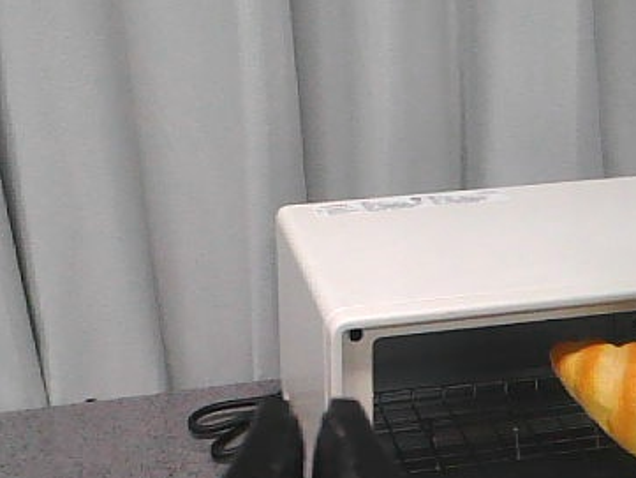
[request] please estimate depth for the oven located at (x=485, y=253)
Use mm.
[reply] 543
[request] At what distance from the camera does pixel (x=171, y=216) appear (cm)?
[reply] 75.1
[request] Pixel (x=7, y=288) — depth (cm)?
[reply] 72.9
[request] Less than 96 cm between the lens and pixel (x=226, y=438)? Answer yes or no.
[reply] Yes
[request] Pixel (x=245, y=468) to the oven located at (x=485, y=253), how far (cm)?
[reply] 46.5
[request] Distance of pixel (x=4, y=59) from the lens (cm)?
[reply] 66.5
